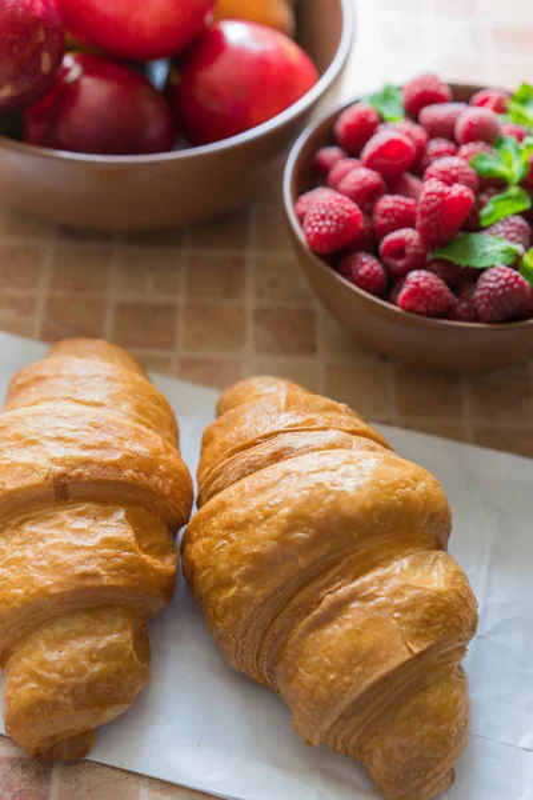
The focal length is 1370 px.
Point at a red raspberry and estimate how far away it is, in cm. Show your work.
Location: (443, 211)
Edge pixels: (425, 243), (456, 184)
Size in pixels = √((456 - 425)² + (243 - 184)²) = 67 px
Actual size ≈ 2.4 cm
Depth = focal length × actual size / size in pixels = 1370 × 2.4 / 67 = 49.1 cm
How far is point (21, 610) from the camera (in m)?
0.43
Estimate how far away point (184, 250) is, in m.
0.59
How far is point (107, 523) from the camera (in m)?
0.45
